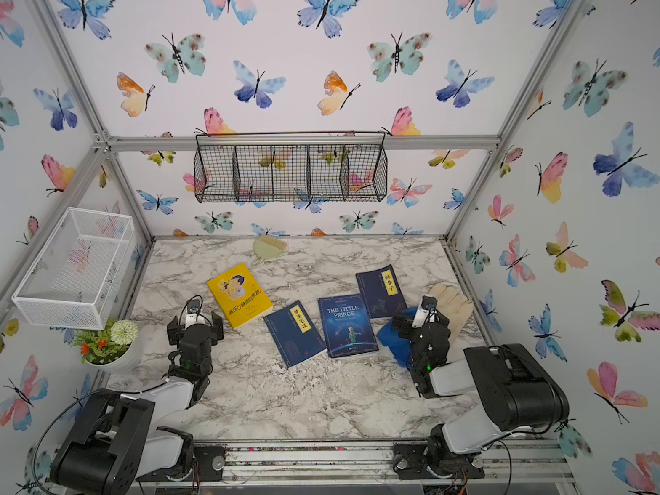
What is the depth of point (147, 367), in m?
0.91
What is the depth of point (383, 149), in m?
0.93
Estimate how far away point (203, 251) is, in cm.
119.8
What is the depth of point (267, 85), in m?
0.85
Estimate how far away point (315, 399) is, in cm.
85.3
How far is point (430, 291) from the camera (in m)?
1.07
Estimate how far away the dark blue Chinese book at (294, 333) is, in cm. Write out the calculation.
Edges: (281, 307), (307, 359)
Actual size: about 18.7 cm
Apparent size = sqrt((307 - 281)^2 + (359 - 307)^2) = 58 px
Focal length: about 320 px
Distance = focal length * actual size / apparent size = 320 * 18.7 / 58 = 103.2 cm
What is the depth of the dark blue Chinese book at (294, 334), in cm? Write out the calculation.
Edges: (275, 343), (312, 325)
Actual size: about 12.5 cm
Apparent size = sqrt((312 - 275)^2 + (343 - 325)^2) = 41 px
Distance = focal length * actual size / apparent size = 320 * 12.5 / 41 = 97.6 cm
